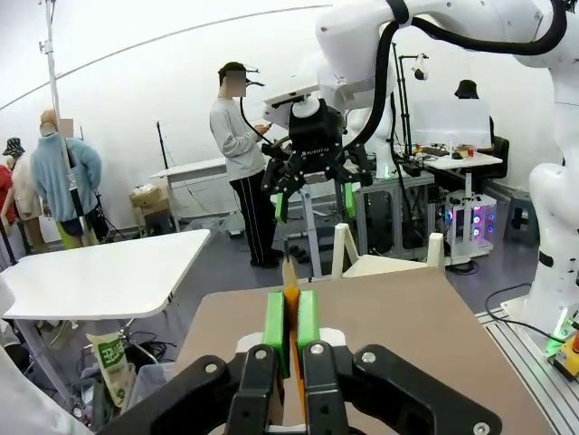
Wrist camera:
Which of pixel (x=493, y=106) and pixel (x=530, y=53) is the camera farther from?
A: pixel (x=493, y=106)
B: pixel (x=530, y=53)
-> A
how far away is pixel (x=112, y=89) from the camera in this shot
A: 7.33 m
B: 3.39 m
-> B
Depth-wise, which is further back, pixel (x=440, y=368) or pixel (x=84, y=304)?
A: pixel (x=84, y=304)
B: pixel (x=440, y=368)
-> A
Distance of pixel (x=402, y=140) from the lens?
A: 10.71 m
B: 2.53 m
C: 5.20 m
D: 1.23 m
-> B
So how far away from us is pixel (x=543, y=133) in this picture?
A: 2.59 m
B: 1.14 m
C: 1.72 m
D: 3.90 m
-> A
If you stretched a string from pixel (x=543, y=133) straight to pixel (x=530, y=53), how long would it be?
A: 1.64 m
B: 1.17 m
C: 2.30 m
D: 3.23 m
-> D
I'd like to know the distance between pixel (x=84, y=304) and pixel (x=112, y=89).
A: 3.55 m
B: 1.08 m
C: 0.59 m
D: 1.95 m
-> A
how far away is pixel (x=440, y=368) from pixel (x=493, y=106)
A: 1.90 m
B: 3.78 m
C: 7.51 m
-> B
